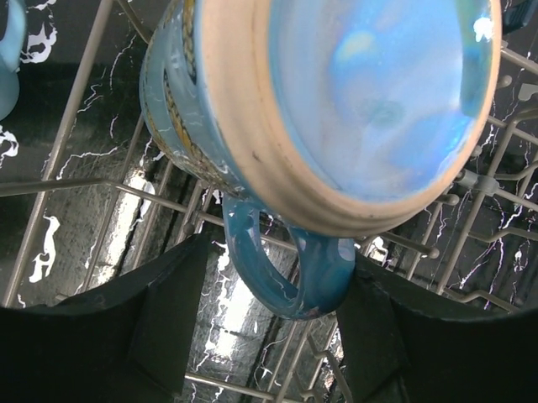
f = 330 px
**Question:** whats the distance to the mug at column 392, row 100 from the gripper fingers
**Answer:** Distance is 9.0 cm.

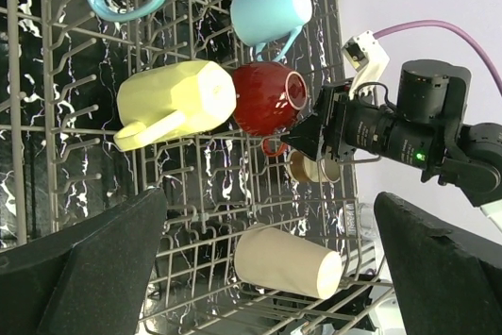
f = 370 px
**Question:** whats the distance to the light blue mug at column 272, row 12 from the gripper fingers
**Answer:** Distance is 43.9 cm.

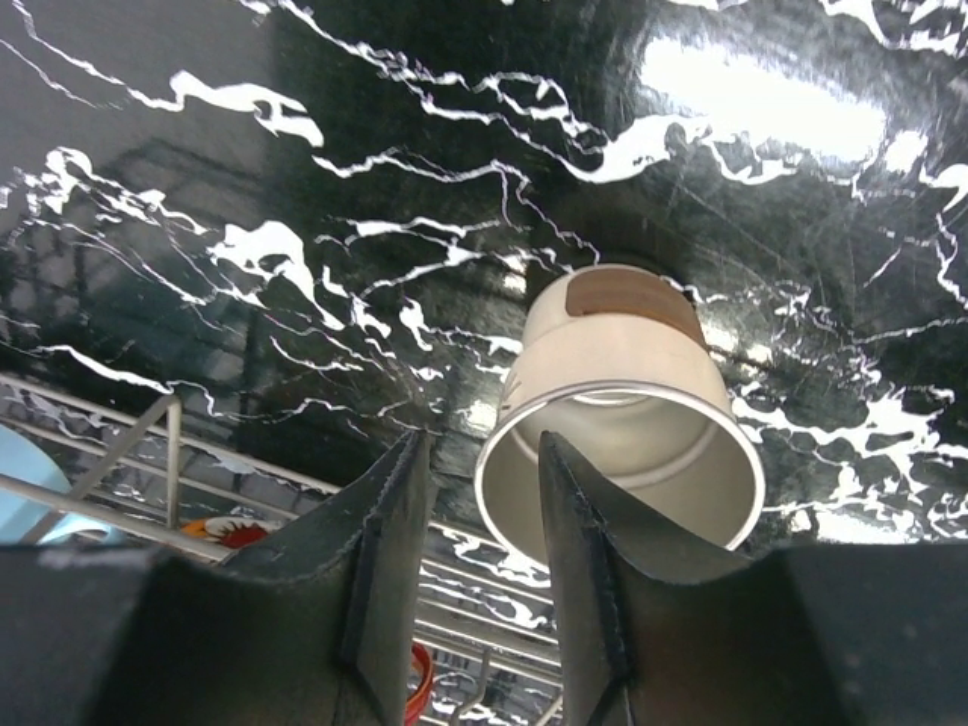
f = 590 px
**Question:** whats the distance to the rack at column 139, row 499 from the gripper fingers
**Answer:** Distance is 26.8 cm.

